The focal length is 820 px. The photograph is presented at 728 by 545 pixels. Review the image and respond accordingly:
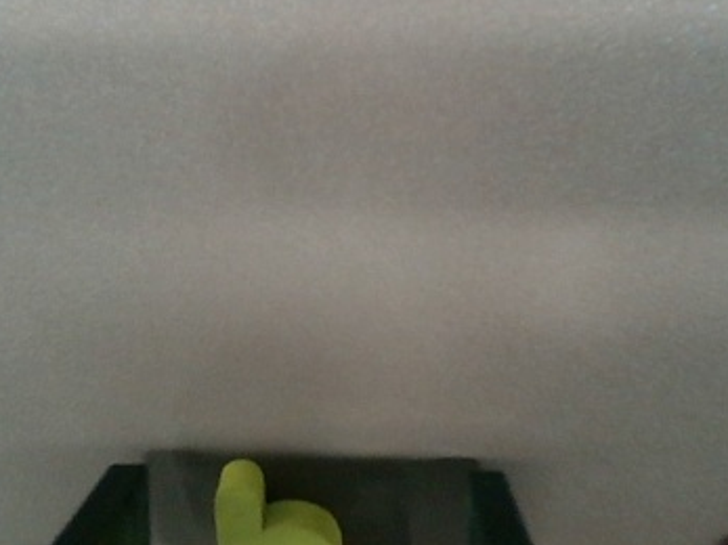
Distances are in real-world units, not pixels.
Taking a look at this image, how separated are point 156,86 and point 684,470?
120 mm

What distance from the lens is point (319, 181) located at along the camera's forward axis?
140 mm

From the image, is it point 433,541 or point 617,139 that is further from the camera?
point 433,541

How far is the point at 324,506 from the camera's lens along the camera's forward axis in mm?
161

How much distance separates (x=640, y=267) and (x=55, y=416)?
0.368ft

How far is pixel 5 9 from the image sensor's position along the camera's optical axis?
13.2cm

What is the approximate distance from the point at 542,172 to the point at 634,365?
0.133 ft

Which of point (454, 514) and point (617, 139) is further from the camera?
point (454, 514)

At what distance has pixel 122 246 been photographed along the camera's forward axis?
145mm

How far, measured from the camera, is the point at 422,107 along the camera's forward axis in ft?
0.45

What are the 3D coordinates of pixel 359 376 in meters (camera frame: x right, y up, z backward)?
(-0.001, -0.019, -0.152)

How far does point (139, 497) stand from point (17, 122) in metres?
0.07

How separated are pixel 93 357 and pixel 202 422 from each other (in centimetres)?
2.4

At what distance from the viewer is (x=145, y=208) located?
0.14 metres

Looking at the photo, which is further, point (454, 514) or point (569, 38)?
point (454, 514)

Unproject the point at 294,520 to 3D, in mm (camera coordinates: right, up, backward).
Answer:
(-13, -47, -156)

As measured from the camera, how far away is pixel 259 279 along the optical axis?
0.15 metres

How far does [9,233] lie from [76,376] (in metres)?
0.03

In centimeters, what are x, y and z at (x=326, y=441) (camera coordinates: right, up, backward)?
(-0.7, -3.2, -15.7)

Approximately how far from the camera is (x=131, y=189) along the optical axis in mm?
142

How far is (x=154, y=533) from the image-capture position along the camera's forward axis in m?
0.16
